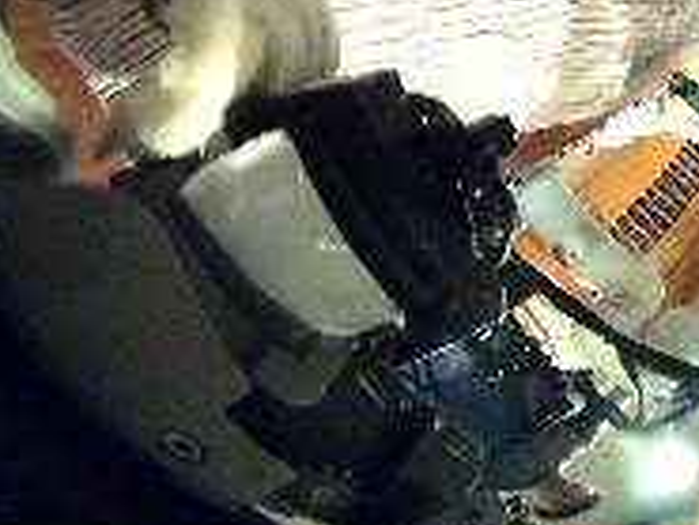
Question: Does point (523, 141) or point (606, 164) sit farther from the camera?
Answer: Point (606, 164)

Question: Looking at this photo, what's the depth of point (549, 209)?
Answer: Around 42 cm

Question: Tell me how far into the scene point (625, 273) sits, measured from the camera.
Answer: Around 36 cm

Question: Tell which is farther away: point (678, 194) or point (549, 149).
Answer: Point (678, 194)

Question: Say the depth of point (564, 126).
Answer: Around 22 cm

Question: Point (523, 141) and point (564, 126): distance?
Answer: Around 6 cm

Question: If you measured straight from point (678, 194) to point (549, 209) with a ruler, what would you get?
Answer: Around 560 cm

